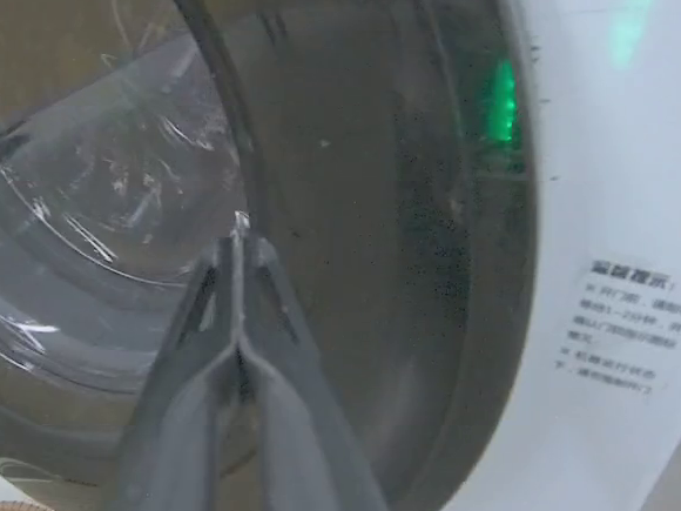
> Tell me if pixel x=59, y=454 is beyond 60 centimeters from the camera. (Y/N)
N
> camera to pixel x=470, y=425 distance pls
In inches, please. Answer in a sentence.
The camera is separated from pixel x=470, y=425 by 8.4 inches.
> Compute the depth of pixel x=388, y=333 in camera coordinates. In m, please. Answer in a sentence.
Seen from the camera, pixel x=388, y=333 lies at a depth of 0.205 meters.
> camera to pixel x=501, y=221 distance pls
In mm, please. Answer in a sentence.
Pixel x=501, y=221 lies at roughly 175 millimeters from the camera.
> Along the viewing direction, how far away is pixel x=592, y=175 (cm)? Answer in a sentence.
Relative to the camera, pixel x=592, y=175 sits at a depth of 18.8 centimeters.
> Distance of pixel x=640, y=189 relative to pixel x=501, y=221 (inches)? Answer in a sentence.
The direct distance between pixel x=501, y=221 and pixel x=640, y=189 works out to 1.7 inches.
